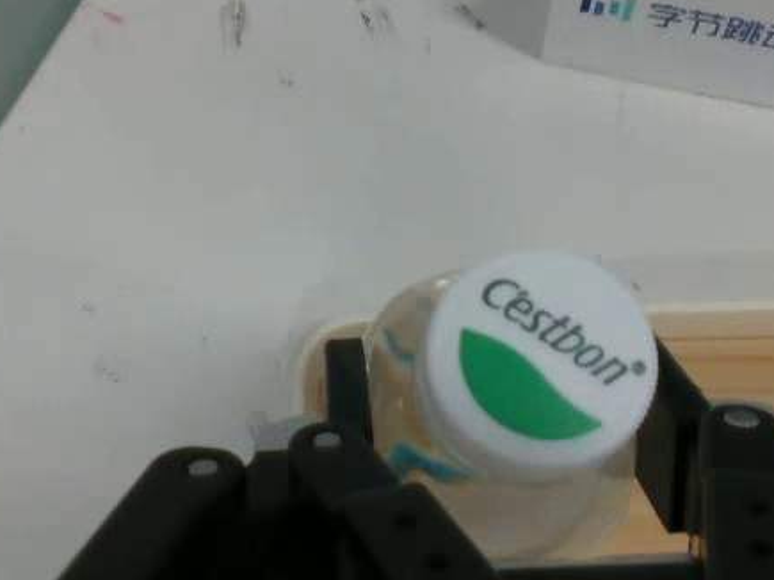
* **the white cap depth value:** 16.5 cm
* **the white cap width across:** 3.6 cm
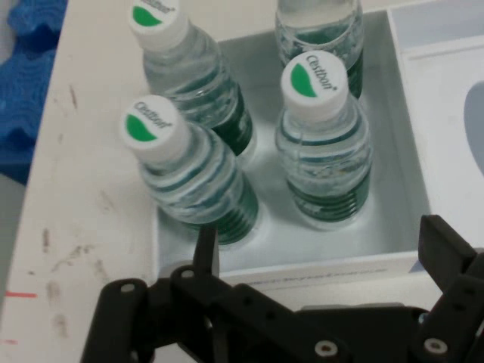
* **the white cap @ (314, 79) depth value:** 22.3 cm
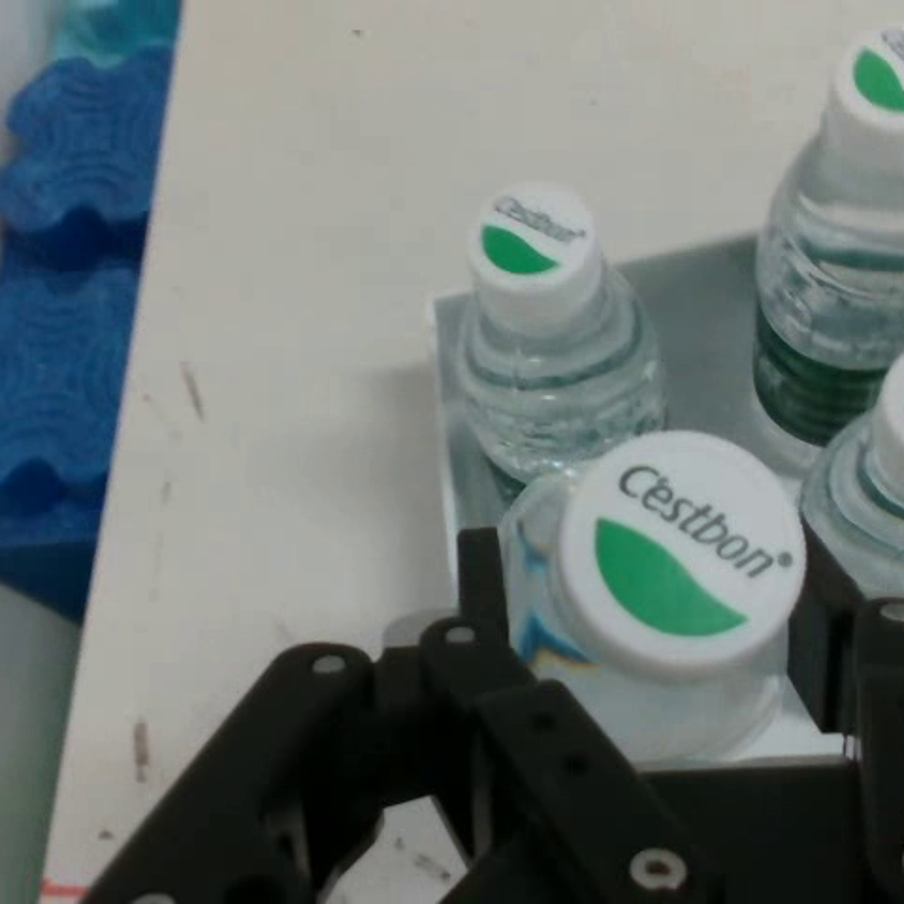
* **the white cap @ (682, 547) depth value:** 16.6 cm
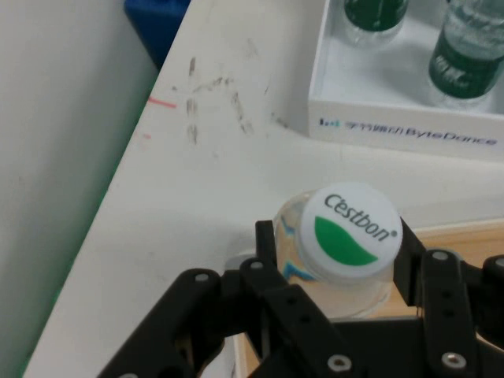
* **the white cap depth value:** 16.7 cm
